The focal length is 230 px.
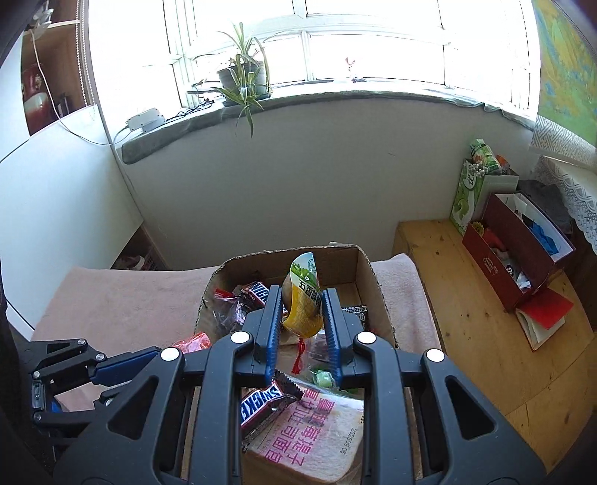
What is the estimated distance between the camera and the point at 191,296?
0.989ft

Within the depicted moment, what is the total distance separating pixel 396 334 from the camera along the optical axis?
22.1cm

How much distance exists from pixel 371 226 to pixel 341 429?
70.3 centimetres

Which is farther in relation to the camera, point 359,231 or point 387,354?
point 359,231

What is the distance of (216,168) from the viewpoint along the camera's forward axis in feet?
2.099

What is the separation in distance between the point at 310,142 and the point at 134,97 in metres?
0.785

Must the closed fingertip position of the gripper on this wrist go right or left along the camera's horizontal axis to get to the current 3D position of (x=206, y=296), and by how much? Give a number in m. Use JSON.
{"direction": "left", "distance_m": 0.100}

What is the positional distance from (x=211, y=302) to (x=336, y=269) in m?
0.149

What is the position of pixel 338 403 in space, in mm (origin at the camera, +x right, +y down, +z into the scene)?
(30, 130, 142)

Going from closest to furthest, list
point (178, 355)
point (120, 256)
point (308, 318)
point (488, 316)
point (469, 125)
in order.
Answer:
point (178, 355), point (308, 318), point (488, 316), point (469, 125), point (120, 256)

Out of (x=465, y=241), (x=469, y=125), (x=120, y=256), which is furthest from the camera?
(x=120, y=256)

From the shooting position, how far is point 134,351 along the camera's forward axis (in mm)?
232

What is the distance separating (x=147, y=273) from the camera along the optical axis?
352 mm

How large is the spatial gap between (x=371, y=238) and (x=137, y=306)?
0.736 m

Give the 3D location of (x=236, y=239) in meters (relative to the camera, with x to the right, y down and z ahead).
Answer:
(-0.229, 0.015, 0.814)

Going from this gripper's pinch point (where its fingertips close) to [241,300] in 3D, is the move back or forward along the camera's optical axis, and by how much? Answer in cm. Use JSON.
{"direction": "forward", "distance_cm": 11.2}

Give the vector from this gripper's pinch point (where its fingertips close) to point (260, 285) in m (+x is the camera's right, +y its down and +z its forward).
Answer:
(-0.045, 0.021, 0.123)

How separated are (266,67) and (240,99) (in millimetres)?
146

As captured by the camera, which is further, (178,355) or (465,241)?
(465,241)

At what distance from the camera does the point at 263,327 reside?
8.4cm

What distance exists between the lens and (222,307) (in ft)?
0.759

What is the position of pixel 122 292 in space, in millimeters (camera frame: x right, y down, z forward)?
(-326, 106, 319)

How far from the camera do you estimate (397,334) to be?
8.72 inches

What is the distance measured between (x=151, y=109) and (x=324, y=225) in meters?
0.743

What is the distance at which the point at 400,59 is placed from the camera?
945mm

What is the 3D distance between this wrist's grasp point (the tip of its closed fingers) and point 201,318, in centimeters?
13.0

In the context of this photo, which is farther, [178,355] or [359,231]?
[359,231]
